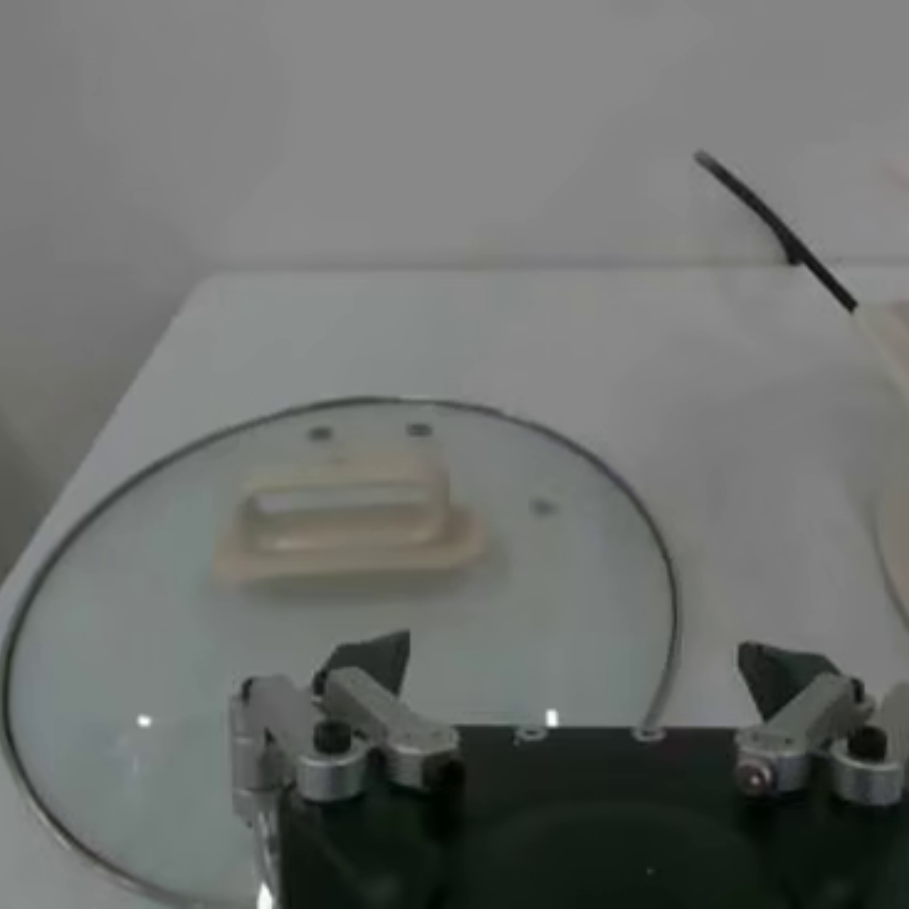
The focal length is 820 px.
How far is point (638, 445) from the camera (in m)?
0.446
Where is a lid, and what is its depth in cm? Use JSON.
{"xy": [542, 616], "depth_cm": 34.6}
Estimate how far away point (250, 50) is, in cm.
51.4
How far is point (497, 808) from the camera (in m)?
0.140
